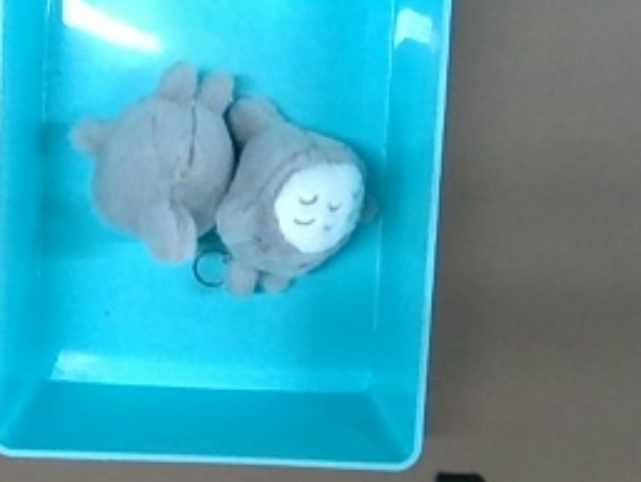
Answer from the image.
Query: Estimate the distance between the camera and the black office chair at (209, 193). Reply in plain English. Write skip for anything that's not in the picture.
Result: skip
